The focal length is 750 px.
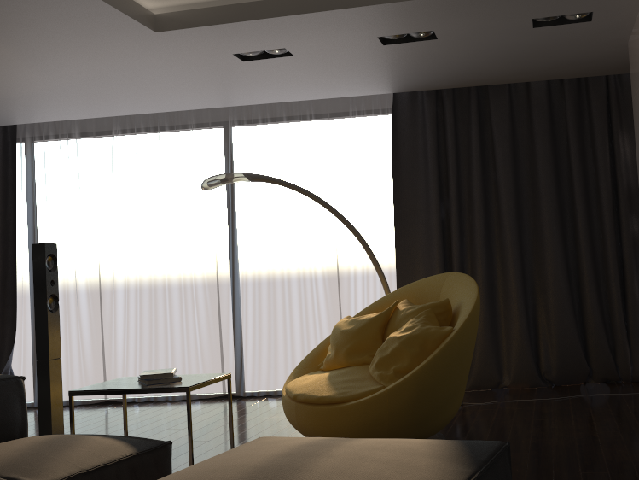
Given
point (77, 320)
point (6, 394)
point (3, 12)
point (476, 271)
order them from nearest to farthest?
point (6, 394) < point (3, 12) < point (476, 271) < point (77, 320)

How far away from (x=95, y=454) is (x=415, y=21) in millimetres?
2936

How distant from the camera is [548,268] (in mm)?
5951

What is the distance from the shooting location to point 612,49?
506 centimetres

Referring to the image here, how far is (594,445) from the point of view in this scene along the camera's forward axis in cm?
400

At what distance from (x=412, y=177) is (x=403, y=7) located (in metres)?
2.23

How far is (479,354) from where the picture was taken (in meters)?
6.10

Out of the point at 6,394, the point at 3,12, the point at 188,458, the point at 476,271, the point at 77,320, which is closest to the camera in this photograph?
the point at 6,394

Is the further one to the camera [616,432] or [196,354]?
[196,354]

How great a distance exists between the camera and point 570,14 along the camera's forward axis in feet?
14.2

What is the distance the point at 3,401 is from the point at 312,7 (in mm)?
2531

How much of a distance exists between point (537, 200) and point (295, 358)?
2513mm

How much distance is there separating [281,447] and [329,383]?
5.62ft

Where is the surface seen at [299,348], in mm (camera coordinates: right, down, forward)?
(-175, 957, 6735)

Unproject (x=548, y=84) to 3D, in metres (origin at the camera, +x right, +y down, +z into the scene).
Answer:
(1.87, -1.28, 5.99)

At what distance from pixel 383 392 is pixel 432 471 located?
1617 mm

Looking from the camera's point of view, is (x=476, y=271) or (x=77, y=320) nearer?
(x=476, y=271)

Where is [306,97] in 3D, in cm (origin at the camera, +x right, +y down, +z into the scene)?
(-10, -116, 621)

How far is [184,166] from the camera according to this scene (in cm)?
705

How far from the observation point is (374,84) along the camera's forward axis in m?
5.84

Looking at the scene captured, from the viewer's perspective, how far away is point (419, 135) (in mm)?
6262

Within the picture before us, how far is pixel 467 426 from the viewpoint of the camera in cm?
479
